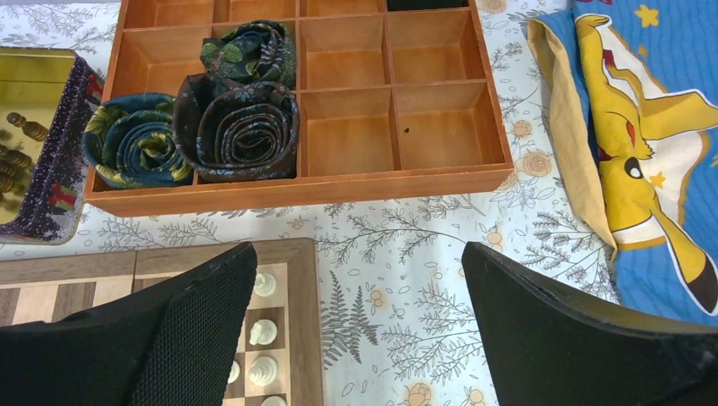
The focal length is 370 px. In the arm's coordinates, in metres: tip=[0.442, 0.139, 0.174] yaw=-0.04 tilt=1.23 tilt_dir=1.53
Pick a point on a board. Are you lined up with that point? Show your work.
Board: pixel (51, 287)
Going straight down, the gripper lands at: (363, 299)
Error right in the picture ≈ -0.246 m
Error up in the picture ≈ 0.007 m
Picture right, in the arm's axes = (cos(yaw), sin(yaw)) = (cos(-0.04), sin(-0.04)) = (0.999, -0.040)
Picture up, in the arm's axes = (-sin(yaw), cos(yaw)) = (0.040, 0.999)
Move = error right * picture right + error up * picture up = -0.246 * (0.999, -0.040) + 0.007 * (0.040, 0.999) = (-0.245, 0.017) m
Target = tip + move = (0.442, 0.139) + (-0.245, 0.017) = (0.197, 0.156) m
Distance to move = sqrt((-0.245)^2 + 0.017^2) = 0.246 m
Lined up (within 0.02 m)? 0.246 >= 0.02, so no
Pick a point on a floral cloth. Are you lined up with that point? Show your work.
Floral cloth: pixel (135, 160)
Going straight down, the gripper lands at: (363, 299)
Error right in the picture ≈ -0.192 m
Error up in the picture ≈ 0.111 m
Picture right, in the arm's axes = (cos(yaw), sin(yaw)) = (cos(-0.04), sin(-0.04)) = (0.999, -0.040)
Picture up, in the arm's axes = (-sin(yaw), cos(yaw)) = (0.040, 0.999)
Move = error right * picture right + error up * picture up = -0.192 * (0.999, -0.040) + 0.111 * (0.040, 0.999) = (-0.187, 0.119) m
Target = tip + move = (0.442, 0.139) + (-0.187, 0.119) = (0.255, 0.258) m
Distance to move = sqrt((-0.187)^2 + 0.119^2) = 0.222 m
Lined up (within 0.02 m)? 0.222 >= 0.02, so no
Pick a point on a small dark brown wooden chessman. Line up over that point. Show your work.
Small dark brown wooden chessman: pixel (35, 131)
Going straight down, the gripper lands at: (363, 299)
Error right in the picture ≈ -0.319 m
Error up in the picture ≈ 0.159 m
Picture right, in the arm's axes = (cos(yaw), sin(yaw)) = (cos(-0.04), sin(-0.04)) = (0.999, -0.040)
Picture up, in the arm's axes = (-sin(yaw), cos(yaw)) = (0.040, 0.999)
Move = error right * picture right + error up * picture up = -0.319 * (0.999, -0.040) + 0.159 * (0.040, 0.999) = (-0.312, 0.172) m
Target = tip + move = (0.442, 0.139) + (-0.312, 0.172) = (0.130, 0.311) m
Distance to move = sqrt((-0.312)^2 + 0.172^2) = 0.356 m
Already lined up (within 0.02 m)? 0.356 >= 0.02, so no
